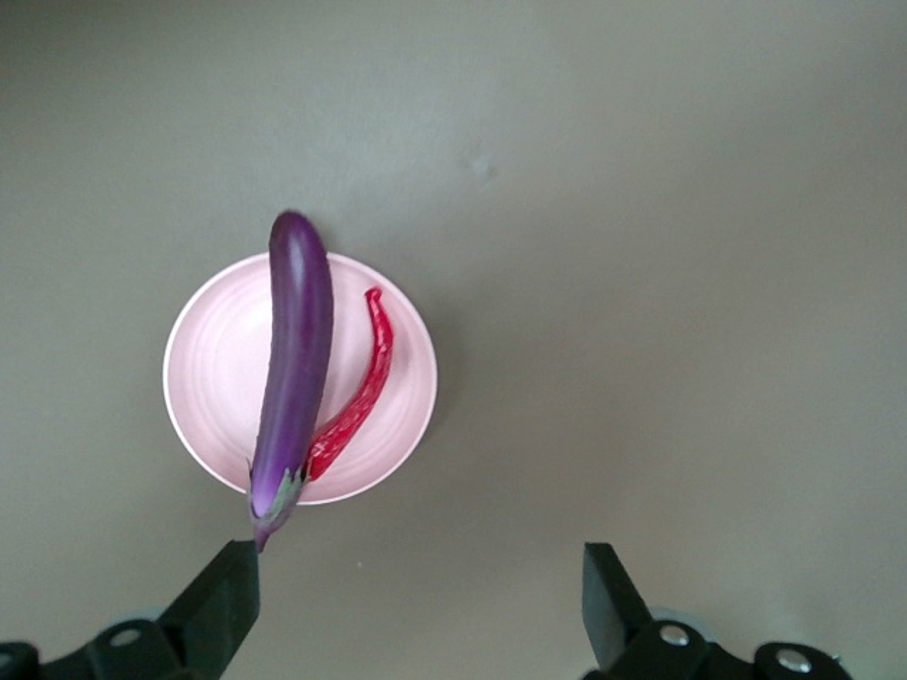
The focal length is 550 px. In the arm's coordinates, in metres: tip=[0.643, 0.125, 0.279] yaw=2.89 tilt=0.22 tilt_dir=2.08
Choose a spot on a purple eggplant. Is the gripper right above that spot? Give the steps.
Purple eggplant: pixel (301, 272)
Going straight down, the gripper lands at: (390, 343)
Error right in the image: about -0.058 m
Error up in the image: about 0.061 m
Image right, in the arm's axes = (cos(yaw), sin(yaw)) = (cos(2.89), sin(2.89)) = (-0.969, 0.249)
Image up, in the arm's axes = (-sin(yaw), cos(yaw)) = (-0.249, -0.969)
Move = error right * image right + error up * image up = -0.058 * (-0.969, 0.249) + 0.061 * (-0.249, -0.969) = (0.041, -0.074) m
New position = tip + move = (0.643, 0.125) + (0.041, -0.074) = (0.684, 0.051) m
Length of the move = sqrt(0.041^2 + (-0.074)^2) = 0.085 m
Lined up (within 0.02 m)? 0.085 >= 0.02, so no
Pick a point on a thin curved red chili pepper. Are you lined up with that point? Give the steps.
Thin curved red chili pepper: pixel (337, 431)
Going straight down, the gripper lands at: (390, 343)
Error right in the image: about -0.044 m
Error up in the image: about -0.065 m
Image right, in the arm's axes = (cos(yaw), sin(yaw)) = (cos(2.89), sin(2.89)) = (-0.969, 0.249)
Image up, in the arm's axes = (-sin(yaw), cos(yaw)) = (-0.249, -0.969)
Move = error right * image right + error up * image up = -0.044 * (-0.969, 0.249) + (-0.065) * (-0.249, -0.969) = (0.059, 0.052) m
New position = tip + move = (0.643, 0.125) + (0.059, 0.052) = (0.702, 0.177) m
Length of the move = sqrt(0.059^2 + 0.052^2) = 0.079 m
Lined up (within 0.02 m)? 0.079 >= 0.02, so no
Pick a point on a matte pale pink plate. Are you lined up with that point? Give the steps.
Matte pale pink plate: pixel (218, 346)
Going straight down, the gripper lands at: (390, 343)
Error right in the image: about -0.130 m
Error up in the image: about 0.003 m
Image right, in the arm's axes = (cos(yaw), sin(yaw)) = (cos(2.89), sin(2.89)) = (-0.969, 0.249)
Image up, in the arm's axes = (-sin(yaw), cos(yaw)) = (-0.249, -0.969)
Move = error right * image right + error up * image up = -0.130 * (-0.969, 0.249) + 0.003 * (-0.249, -0.969) = (0.125, -0.035) m
New position = tip + move = (0.643, 0.125) + (0.125, -0.035) = (0.768, 0.090) m
Length of the move = sqrt(0.125^2 + (-0.035)^2) = 0.130 m
Lined up (within 0.02 m)? 0.130 >= 0.02, so no
